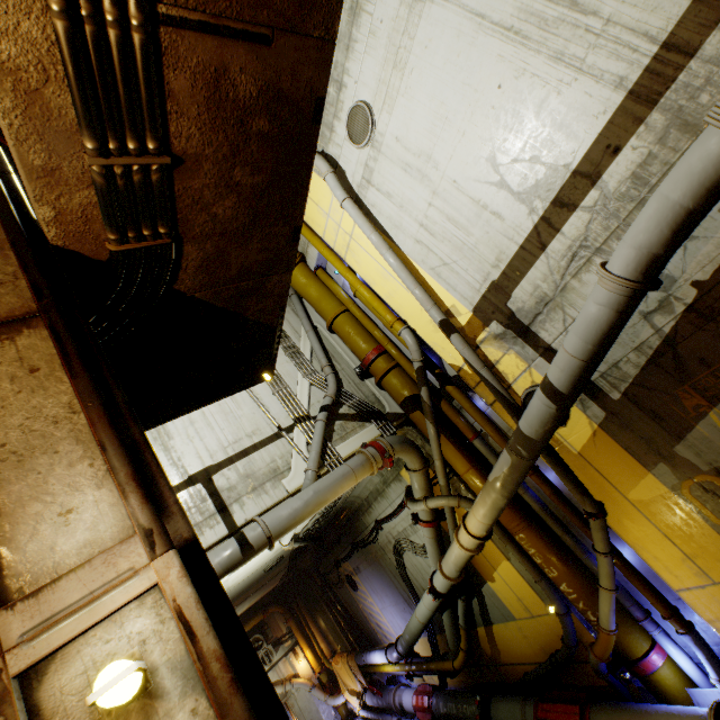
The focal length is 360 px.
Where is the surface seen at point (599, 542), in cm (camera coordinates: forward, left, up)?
(611, -406, -310)

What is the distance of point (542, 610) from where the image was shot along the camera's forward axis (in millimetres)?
8195

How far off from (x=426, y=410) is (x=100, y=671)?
741cm

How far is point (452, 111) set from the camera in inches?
231

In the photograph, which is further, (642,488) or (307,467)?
(307,467)

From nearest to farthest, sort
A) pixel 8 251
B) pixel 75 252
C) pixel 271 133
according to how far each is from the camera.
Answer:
pixel 8 251
pixel 75 252
pixel 271 133

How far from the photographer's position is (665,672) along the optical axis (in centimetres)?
639

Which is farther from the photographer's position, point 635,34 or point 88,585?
point 635,34

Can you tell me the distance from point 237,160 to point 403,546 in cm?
1203

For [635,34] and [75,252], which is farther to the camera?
[635,34]

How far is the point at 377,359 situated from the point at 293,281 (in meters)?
3.33

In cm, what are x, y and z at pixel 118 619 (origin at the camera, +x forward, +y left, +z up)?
(126, 85, -91)

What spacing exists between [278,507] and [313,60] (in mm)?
6497

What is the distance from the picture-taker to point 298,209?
11.2 feet

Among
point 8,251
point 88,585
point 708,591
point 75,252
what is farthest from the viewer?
point 708,591

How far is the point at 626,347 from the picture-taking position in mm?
5184

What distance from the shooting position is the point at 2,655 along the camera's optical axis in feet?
3.60

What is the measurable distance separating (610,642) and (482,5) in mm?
10454

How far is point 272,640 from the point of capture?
1992 cm

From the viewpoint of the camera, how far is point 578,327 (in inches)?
175

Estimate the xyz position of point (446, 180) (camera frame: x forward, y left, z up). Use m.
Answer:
(6.37, -1.52, 3.18)

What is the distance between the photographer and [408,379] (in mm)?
9086

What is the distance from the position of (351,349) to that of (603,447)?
602cm
